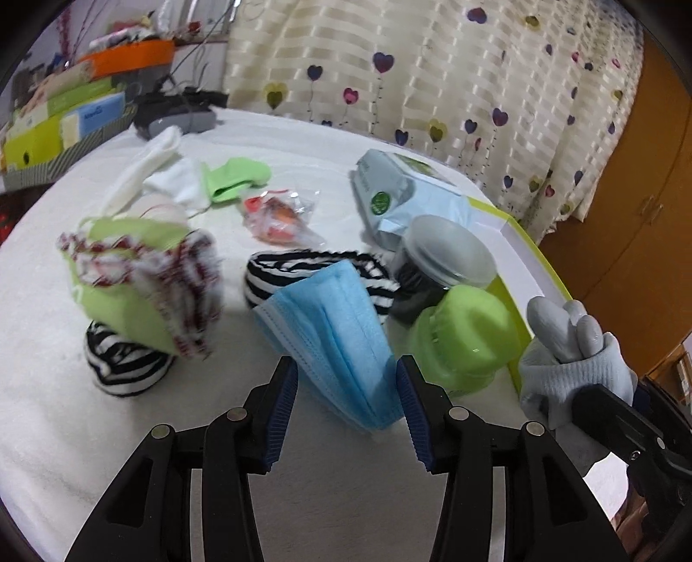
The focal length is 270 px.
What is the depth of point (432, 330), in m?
0.133
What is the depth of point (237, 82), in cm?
42.2
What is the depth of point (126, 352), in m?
0.095
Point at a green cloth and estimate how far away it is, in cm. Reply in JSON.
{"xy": [224, 182], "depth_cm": 20.5}
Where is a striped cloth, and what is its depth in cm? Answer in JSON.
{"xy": [270, 272], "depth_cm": 13.9}
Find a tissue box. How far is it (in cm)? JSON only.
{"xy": [397, 188], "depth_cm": 21.6}
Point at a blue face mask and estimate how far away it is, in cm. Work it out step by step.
Pixel: (320, 320)
Edges: (300, 373), (384, 334)
Apparent size = √((384 - 300)² + (373 - 334)²) = 93 px
Real size ≈ 4.1 cm
Distance = focal length · real size / apparent size = 270 · 4.1 / 93 = 11.9 cm
